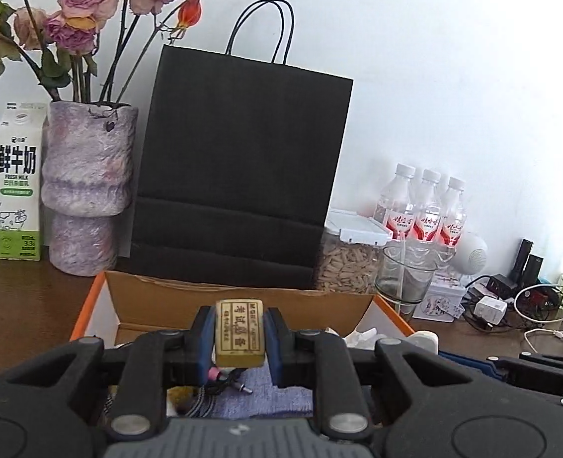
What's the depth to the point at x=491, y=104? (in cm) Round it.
63
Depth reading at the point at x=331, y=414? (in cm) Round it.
6
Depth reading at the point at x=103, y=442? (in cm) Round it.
5
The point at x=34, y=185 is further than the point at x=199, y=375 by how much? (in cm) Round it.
34
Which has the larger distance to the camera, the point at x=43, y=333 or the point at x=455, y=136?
point at x=455, y=136
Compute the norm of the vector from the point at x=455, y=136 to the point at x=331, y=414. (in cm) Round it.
69
